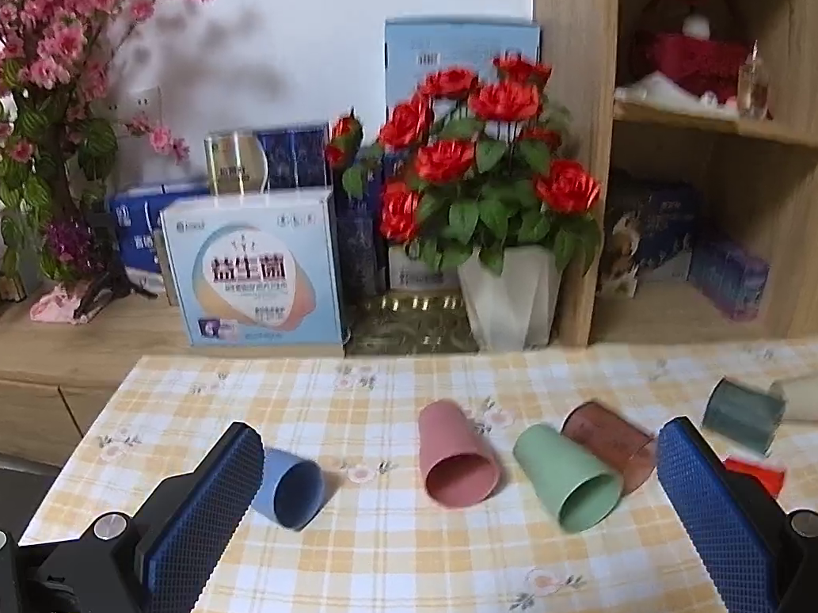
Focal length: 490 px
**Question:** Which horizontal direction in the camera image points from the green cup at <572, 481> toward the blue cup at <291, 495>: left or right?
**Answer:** Left.

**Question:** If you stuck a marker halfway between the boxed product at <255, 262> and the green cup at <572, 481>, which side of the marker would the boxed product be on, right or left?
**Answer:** Left.

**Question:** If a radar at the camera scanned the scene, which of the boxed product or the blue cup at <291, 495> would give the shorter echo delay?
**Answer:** The blue cup.

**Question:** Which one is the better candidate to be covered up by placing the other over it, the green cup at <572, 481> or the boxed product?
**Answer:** The green cup.

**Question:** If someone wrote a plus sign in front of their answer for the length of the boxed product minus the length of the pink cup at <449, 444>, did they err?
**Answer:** No.

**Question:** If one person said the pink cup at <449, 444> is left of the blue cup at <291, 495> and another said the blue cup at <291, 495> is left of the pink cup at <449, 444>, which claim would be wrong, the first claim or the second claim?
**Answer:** The first claim.

